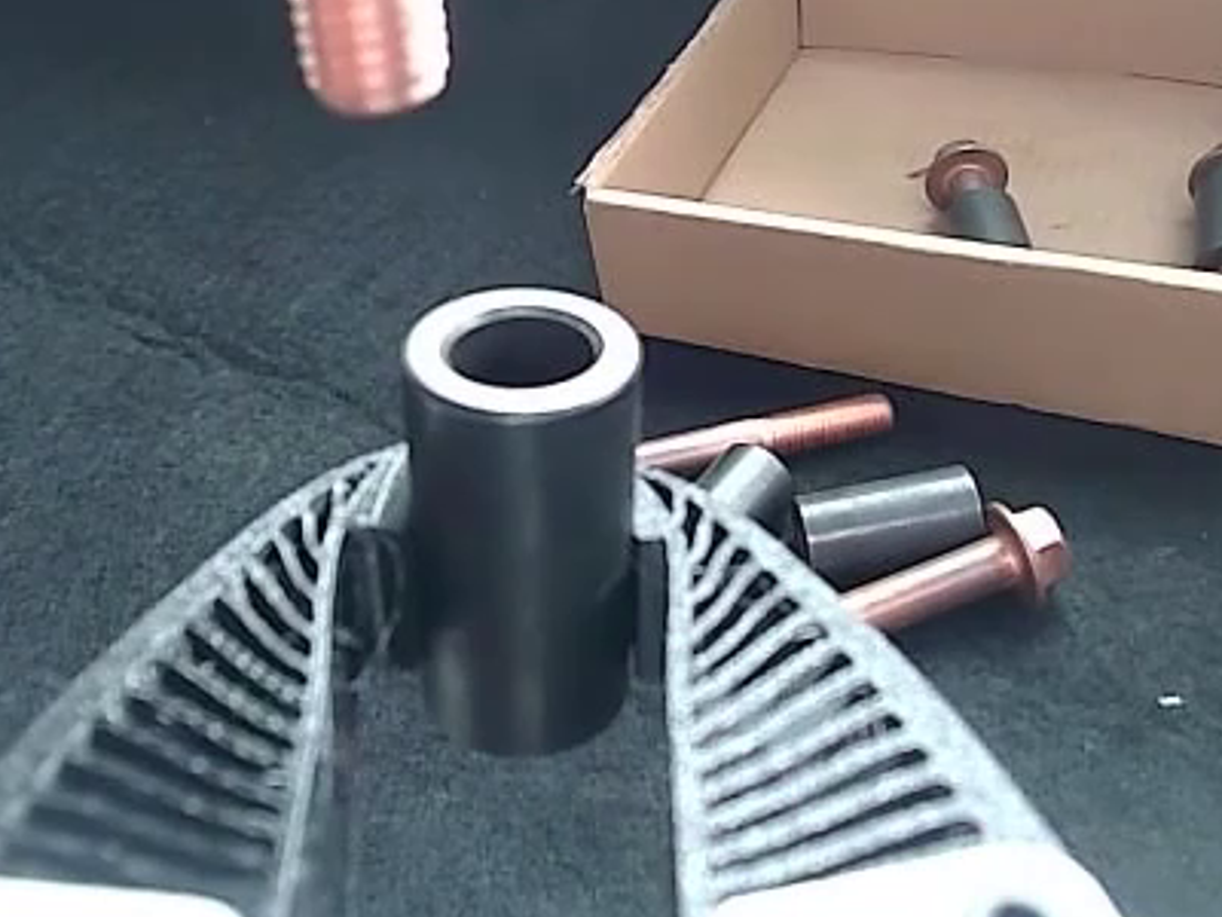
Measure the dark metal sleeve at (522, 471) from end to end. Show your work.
True span ≈ 4.2 cm
Endpoints: (522, 291), (522, 753)
Apparent span = 753 − 291 = 462 px
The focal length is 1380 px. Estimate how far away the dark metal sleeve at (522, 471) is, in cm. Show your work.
Depth = focal length × true span ÷ apparent span = 1380 × 4.2 ÷ 462 = 12.5 cm
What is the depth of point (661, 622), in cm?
12.2
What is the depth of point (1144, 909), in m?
0.220
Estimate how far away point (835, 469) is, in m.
0.304
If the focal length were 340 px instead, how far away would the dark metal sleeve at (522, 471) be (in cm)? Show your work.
Depth = focal length × true span ÷ apparent span = 340 × 4.2 ÷ 462 = 3.1 cm
